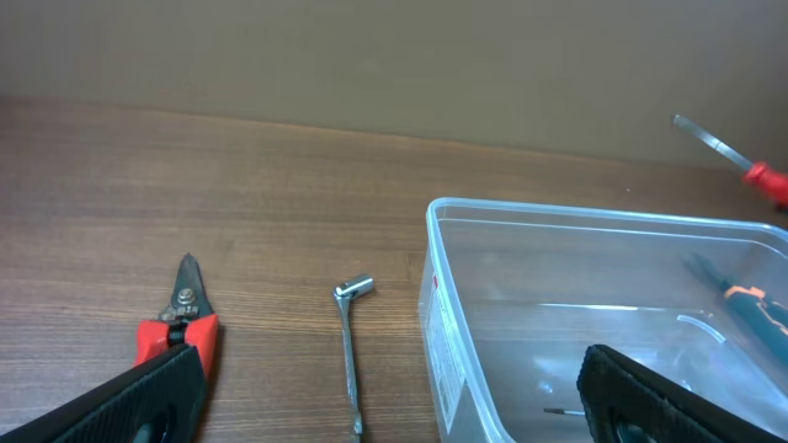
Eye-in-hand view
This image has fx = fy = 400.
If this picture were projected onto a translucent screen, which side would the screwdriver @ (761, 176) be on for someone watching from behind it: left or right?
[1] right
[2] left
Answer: 2
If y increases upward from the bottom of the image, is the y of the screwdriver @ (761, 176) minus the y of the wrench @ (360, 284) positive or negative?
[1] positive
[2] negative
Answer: 1
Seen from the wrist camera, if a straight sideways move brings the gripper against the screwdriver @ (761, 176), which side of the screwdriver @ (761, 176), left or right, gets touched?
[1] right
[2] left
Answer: 2
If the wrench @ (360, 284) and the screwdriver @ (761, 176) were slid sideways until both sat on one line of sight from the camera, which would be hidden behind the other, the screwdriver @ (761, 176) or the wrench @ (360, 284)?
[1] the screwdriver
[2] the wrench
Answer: 2
